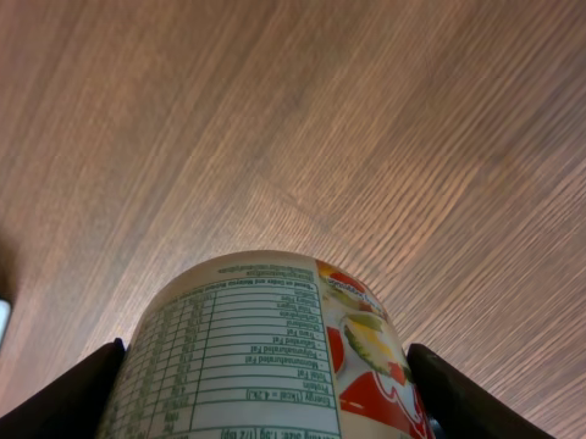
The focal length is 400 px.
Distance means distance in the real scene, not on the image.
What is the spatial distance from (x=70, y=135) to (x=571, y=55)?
308 millimetres

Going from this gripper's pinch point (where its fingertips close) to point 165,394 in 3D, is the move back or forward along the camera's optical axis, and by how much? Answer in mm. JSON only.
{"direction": "back", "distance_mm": 29}

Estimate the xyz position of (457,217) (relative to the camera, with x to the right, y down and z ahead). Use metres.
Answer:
(0.086, -0.001, 0.215)

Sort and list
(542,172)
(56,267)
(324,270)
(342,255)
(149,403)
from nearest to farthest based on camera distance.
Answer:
(149,403), (324,270), (542,172), (342,255), (56,267)

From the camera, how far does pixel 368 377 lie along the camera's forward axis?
70 mm

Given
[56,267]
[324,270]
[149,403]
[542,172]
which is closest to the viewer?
[149,403]

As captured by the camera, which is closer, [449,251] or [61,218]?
[449,251]

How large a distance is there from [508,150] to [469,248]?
0.053m

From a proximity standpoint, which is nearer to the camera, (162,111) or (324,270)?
(324,270)

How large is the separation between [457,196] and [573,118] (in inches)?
2.41

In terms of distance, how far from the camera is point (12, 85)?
0.291 m

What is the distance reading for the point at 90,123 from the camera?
10.81 inches

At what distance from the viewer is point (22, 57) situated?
0.284m

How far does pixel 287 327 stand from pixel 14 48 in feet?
1.101

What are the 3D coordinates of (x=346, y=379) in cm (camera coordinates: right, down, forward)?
(0.9, 2.7, 6.7)

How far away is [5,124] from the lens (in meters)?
0.299

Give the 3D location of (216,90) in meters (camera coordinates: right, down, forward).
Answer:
(-0.048, -0.080, 0.243)

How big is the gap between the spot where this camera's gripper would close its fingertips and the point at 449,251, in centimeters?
15.4

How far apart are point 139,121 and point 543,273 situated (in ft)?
0.837

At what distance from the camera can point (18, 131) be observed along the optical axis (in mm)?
295

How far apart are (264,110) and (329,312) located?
180 mm

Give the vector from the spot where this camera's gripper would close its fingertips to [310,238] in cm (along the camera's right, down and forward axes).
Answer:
(1.7, -2.3, 14.5)

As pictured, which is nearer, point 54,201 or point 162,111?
point 162,111

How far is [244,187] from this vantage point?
247mm

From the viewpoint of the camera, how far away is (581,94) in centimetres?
19.2

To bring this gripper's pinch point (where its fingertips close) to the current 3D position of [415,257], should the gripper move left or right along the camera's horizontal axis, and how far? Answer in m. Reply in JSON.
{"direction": "right", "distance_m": 0.074}

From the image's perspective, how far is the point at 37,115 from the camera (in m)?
0.288
